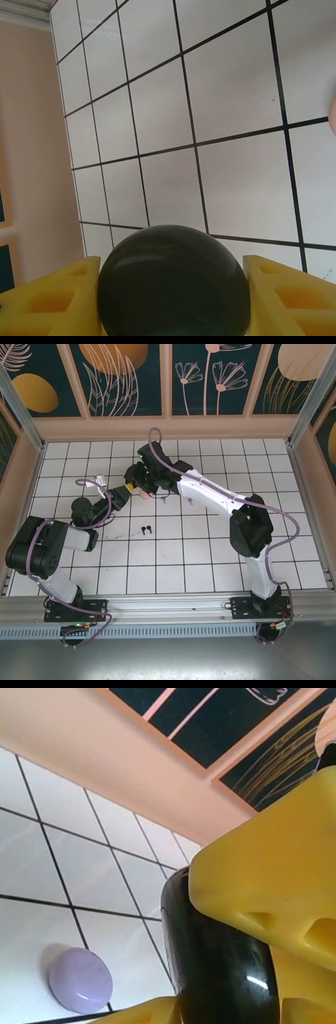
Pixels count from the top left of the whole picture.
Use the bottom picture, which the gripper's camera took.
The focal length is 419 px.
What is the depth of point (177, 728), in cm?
57.6
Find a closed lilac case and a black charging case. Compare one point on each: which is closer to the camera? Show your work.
Closed lilac case: pixel (80, 979), depth ≈ 29.3 cm
Black charging case: pixel (223, 989), depth ≈ 8.0 cm
Compare the depths: 8.0 < 29.3
Answer: black charging case
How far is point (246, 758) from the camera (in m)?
0.71
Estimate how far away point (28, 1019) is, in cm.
25.9
